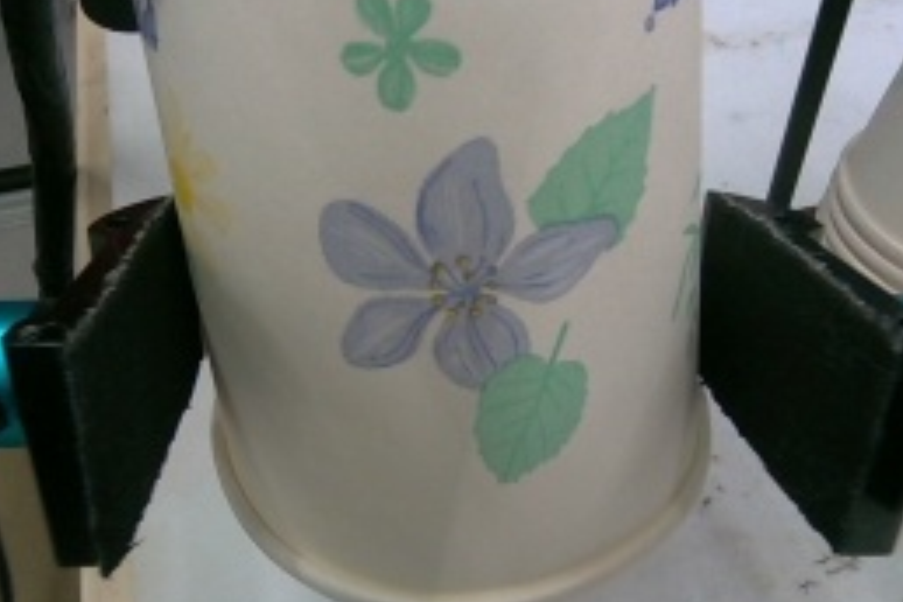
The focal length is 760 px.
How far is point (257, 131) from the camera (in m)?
0.07
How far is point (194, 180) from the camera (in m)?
0.09
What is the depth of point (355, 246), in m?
0.08
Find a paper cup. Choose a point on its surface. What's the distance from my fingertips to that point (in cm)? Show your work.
Where the fingertips would meet: at (444, 330), depth ~ 11.2 cm
Paper cup: at (425, 26), depth ~ 6.7 cm
Ahead = object depth - fingertip depth = 6.7 - 11.2 = -4.5 cm
Right of the fingertips ~ -0.5 cm
Down from the fingertips ~ -3.0 cm
Total distance = sqrt(ahead**2 + right**2 + down**2) = sqrt((-4.5)**2 + (-0.5)**2 + (-3.0)**2) = 5.4 cm
